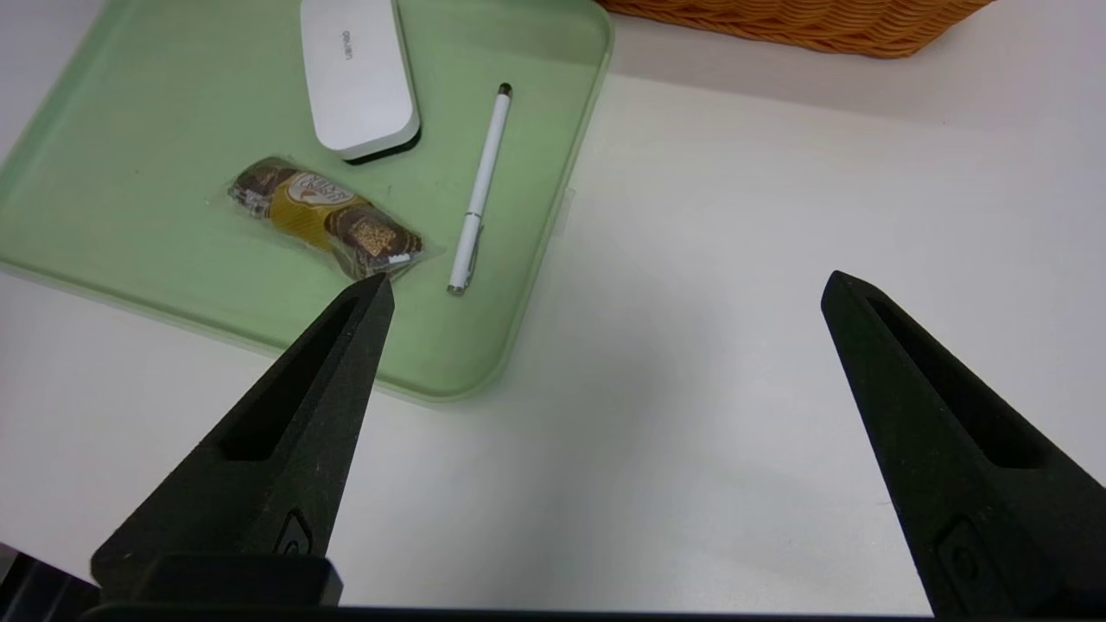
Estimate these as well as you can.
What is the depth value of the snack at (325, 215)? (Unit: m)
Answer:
0.298 m
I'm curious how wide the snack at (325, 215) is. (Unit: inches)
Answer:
1.5 in
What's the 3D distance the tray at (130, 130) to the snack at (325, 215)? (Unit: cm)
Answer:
20.7 cm
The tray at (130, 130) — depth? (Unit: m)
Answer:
0.385 m
